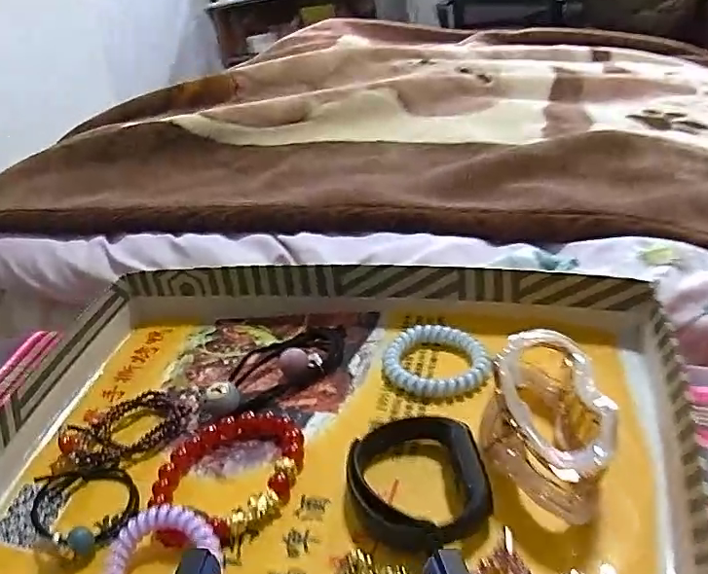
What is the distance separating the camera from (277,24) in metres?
2.407

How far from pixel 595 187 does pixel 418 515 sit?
0.503 meters

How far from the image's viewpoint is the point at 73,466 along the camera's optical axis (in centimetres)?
26.3

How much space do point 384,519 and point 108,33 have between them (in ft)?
6.634

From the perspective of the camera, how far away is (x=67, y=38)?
5.308 ft

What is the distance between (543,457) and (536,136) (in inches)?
25.32

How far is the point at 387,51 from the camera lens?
118.0cm

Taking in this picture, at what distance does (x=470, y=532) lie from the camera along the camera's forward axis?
0.204m

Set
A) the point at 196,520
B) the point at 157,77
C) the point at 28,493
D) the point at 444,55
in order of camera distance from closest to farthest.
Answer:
the point at 196,520 < the point at 28,493 < the point at 444,55 < the point at 157,77

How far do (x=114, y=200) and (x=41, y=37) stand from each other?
125.7cm

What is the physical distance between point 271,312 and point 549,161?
454 millimetres

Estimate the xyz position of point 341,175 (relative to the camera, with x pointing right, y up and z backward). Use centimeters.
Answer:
(-1.3, 12.9, -68.2)

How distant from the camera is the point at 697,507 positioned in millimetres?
179

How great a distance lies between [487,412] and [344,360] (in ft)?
0.299

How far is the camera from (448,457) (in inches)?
9.74

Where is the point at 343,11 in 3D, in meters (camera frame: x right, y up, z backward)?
(-0.028, 1.166, -2.327)

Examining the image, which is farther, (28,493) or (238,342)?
(238,342)

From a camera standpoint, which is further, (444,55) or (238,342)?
(444,55)

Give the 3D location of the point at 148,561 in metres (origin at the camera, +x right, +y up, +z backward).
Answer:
(-0.084, -0.110, -0.216)

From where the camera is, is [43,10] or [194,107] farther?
[43,10]

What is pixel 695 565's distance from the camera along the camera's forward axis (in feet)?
0.541

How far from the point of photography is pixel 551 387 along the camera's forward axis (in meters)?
0.263

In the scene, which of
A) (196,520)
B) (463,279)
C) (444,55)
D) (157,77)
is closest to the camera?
(196,520)
